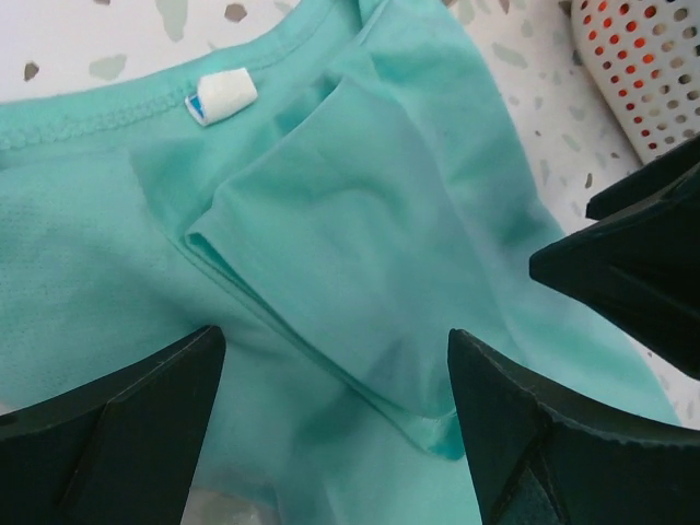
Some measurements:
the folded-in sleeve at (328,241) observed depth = 16.6 cm
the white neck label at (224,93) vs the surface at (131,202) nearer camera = The surface at (131,202)
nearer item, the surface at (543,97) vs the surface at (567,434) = The surface at (567,434)
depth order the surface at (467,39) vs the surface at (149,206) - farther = The surface at (467,39)
